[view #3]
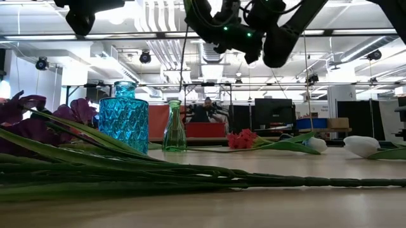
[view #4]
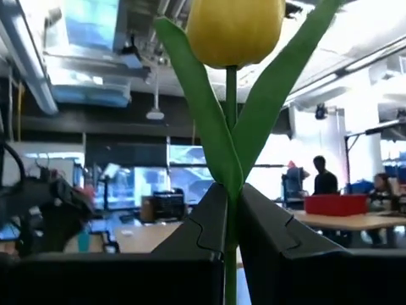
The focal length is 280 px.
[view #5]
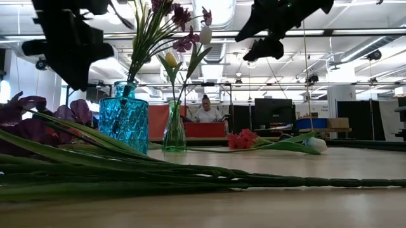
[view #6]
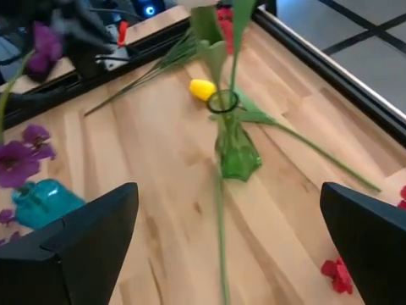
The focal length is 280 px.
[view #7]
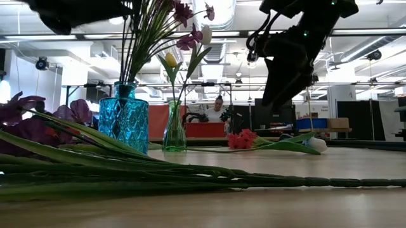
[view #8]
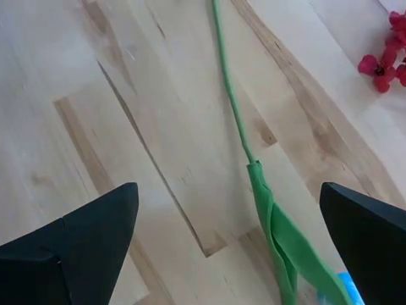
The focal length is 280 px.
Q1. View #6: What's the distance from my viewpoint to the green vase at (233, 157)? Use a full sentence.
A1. The green vase at (233, 157) has a depth from the camera of 35 centimeters.

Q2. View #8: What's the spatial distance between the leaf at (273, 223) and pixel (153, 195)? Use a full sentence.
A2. The 3D distance between the leaf at (273, 223) and pixel (153, 195) comes to 9 centimeters.

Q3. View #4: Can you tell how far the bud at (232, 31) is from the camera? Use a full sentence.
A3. From where the picture was taken, the bud at (232, 31) is about 10 centimeters away.

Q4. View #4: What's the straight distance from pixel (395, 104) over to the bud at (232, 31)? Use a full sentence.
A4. Pixel (395, 104) and the bud at (232, 31) sit about 596 centimeters from each other.

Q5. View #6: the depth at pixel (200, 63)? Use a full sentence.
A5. The photo places pixel (200, 63) at a depth of 55 centimeters.

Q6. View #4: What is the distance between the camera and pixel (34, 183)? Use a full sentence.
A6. Pixel (34, 183) sits 46 centimeters from the camera.

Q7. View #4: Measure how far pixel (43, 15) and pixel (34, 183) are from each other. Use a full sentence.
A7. The 3D distance between pixel (43, 15) and pixel (34, 183) comes to 320 centimeters.

